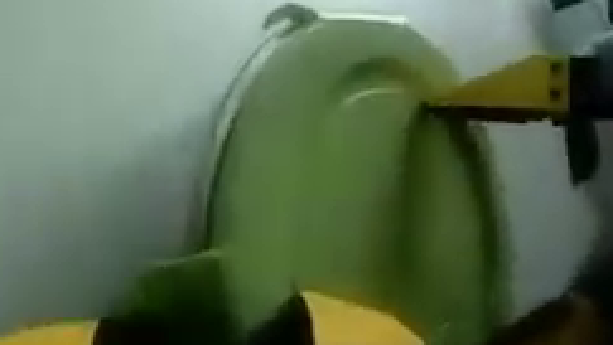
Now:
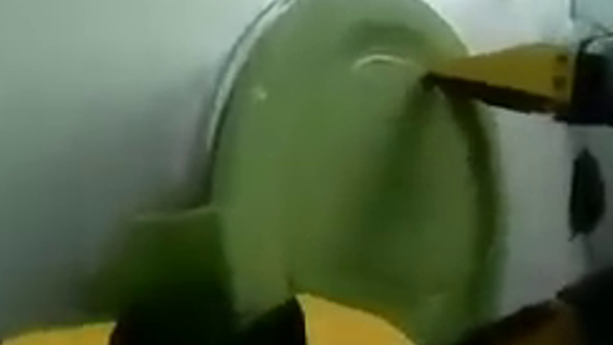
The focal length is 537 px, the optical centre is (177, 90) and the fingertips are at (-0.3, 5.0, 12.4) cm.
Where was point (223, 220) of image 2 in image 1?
[226, 263]
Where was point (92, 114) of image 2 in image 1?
[91, 169]
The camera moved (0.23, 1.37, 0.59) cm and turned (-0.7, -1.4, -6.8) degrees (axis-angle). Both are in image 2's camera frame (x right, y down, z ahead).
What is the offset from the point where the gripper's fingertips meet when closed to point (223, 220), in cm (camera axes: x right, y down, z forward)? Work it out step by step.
Same point in image 1: (226, 263)
Lens distortion: too large to triangulate
Depth ~ 13.3 cm
Right of the camera = (x - centre x) * depth / focal length = (223 - 177) * 13.3 / 537 = 1.1 cm
Down from the camera = (y - centre y) * depth / focal length = (220 - 90) * 13.3 / 537 = 3.2 cm
Offset = (right, down, depth) - fingertips = (1.1, 3.2, 13.3) - (-0.3, 5.0, 12.4) = (1.4, -1.8, 0.9) cm
Between the fingers? maybe
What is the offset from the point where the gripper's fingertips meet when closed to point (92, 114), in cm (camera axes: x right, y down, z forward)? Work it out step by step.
Same point in image 1: (91, 169)
Lens distortion: small
Without the rotation = (91, 169) rotated by (0.7, 1.4, 6.8) degrees = (96, 152)
Shift in y = 152 - 114 = 38 px
Pixels from centre = 152 - 90 = 62 px
Depth = (focal length * move down - pixels from centre * move ahead) / shift = (537 * 1.37 - 62 * 0.59) / 38 = (735.69 - 36.58) / 38 = 699.11 / 38 = 18.4 cm
Right of the camera = (x - centre x) * depth / focal length = (92 - 177) * 18.4 / 537 = -2.9 cm
Down from the camera = (y - centre y) * depth / focal length = (114 - 90) * 18.4 / 537 = 0.8 cm
Offset = (right, down, depth) - fingertips = (-2.9, 0.8, 18.4) - (-0.3, 5.0, 12.4) = (-2.6, -4.2, 6.0) cm
Between the fingers? no
